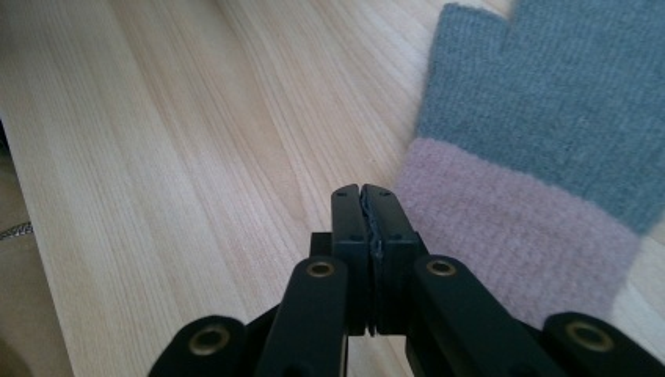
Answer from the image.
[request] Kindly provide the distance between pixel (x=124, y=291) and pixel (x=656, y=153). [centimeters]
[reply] 21.9 cm.
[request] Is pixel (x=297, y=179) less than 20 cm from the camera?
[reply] Yes.
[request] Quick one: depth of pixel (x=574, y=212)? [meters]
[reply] 0.119 m.
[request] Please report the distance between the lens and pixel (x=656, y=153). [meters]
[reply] 0.120 m.
